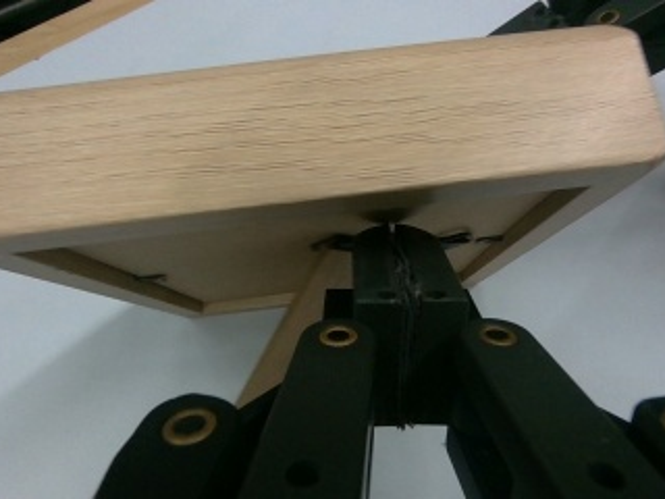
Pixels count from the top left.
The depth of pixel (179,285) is 6 in.
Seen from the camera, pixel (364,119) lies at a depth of 3 in.
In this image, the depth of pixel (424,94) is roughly 3 in.
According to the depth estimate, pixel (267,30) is 13 in from the camera.
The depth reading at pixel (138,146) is 3 in.
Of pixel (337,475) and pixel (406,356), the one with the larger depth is pixel (406,356).
